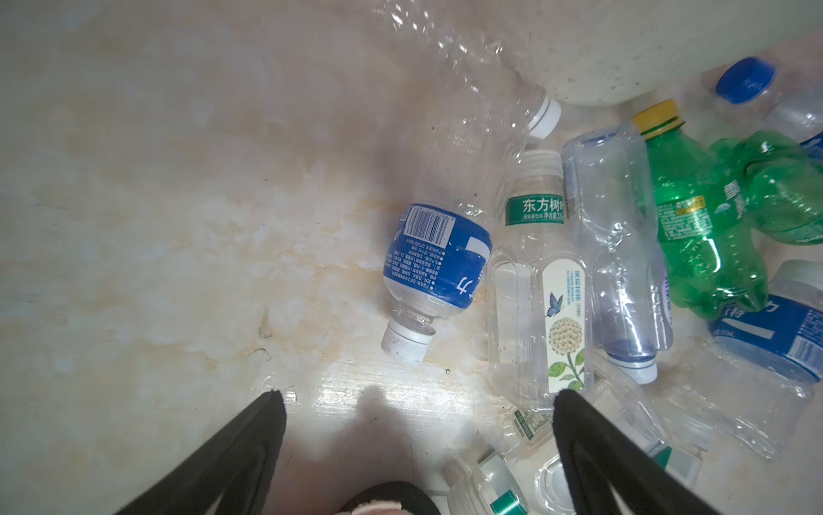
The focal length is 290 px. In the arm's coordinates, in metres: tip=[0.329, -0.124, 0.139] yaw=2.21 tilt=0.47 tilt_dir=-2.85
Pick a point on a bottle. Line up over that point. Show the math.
Bottle: pixel (716, 267)
Spot straight below the gripper: (389, 327)
Error right in the image ~ 0.243 m
Error up in the image ~ 0.031 m
Image right, in the arm's axes = (cos(yaw), sin(yaw)) = (cos(2.21), sin(2.21)) = (-0.597, 0.803)
Image up, in the arm's axes = (-sin(yaw), cos(yaw)) = (-0.803, -0.597)
Move = error right * image right + error up * image up = 0.243 * (-0.597, 0.803) + 0.031 * (-0.803, -0.597) = (-0.170, 0.177) m
Target = tip + move = (0.329, -0.124) + (-0.170, 0.177) = (0.159, 0.053) m
Length of the move = sqrt((-0.170)**2 + 0.177**2) = 0.245 m
Lined up to begin with (within 0.02 m)? 0.245 >= 0.02, so no
